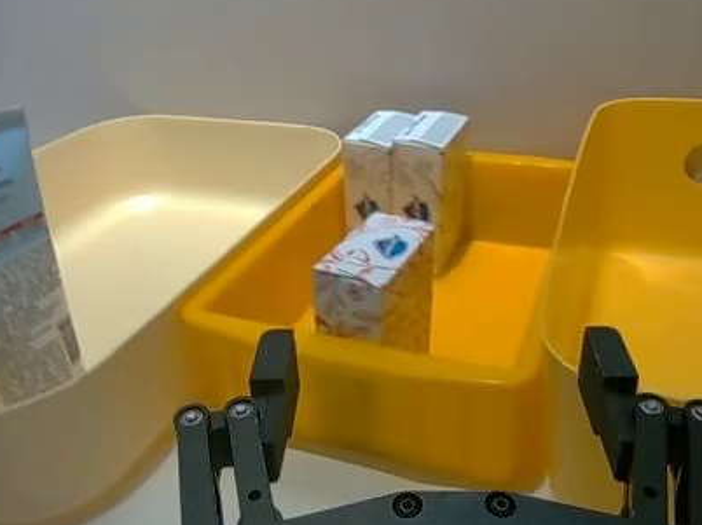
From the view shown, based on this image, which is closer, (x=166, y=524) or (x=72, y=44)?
(x=166, y=524)

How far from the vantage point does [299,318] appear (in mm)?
452

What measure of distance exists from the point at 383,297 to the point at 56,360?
17.1 cm

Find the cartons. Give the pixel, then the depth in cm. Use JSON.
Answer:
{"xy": [379, 283], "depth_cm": 30.0}

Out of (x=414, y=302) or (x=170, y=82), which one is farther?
(x=170, y=82)

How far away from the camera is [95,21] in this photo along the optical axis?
58.9 centimetres

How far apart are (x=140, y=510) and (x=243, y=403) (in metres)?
0.221

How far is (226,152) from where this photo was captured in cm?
59.2

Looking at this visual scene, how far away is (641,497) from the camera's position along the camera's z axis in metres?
0.130

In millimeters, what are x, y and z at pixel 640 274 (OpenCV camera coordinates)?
(199, 8, 462)

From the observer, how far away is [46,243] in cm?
34.7

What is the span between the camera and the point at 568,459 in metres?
0.250

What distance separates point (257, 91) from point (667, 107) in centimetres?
31.4

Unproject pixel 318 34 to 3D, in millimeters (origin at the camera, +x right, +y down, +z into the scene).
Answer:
(-24, -173, 510)

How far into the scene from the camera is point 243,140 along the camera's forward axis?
0.579 meters

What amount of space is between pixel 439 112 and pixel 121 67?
0.299 metres

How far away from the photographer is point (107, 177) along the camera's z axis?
0.619 m

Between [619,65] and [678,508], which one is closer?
[678,508]
